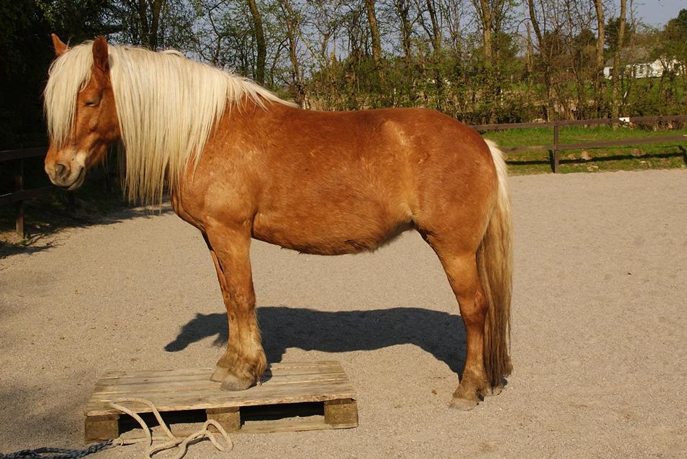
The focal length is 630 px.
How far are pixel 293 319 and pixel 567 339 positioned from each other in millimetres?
2436

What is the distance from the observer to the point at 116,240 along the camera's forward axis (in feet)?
33.4

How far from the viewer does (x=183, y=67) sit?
382 cm

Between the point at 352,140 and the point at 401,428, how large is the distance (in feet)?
5.61

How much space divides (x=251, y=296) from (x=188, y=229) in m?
7.85

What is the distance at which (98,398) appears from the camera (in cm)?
361

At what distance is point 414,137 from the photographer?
3.74m

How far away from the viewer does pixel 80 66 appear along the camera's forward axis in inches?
137

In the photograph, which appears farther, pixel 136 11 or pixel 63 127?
pixel 136 11

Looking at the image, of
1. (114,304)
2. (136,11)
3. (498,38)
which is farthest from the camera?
(498,38)

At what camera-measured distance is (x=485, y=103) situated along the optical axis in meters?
18.6

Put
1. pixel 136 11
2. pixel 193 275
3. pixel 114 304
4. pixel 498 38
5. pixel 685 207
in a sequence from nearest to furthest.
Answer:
pixel 114 304 < pixel 193 275 < pixel 685 207 < pixel 136 11 < pixel 498 38

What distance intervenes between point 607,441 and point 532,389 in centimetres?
80

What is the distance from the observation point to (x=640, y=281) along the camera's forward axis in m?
6.43

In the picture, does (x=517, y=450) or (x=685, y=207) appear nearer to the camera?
(x=517, y=450)

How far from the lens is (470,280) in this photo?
3.80 metres

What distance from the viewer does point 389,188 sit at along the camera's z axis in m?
3.70

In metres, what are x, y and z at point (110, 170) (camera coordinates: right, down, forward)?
(-5.51, -1.40, 15.11)

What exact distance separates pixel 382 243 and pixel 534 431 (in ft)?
4.56

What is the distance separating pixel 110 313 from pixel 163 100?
311cm

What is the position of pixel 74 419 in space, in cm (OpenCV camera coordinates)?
(-161, 114, 387)

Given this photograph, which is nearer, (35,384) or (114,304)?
(35,384)

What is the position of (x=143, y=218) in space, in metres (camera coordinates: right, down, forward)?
(-3.98, -0.23, 12.73)
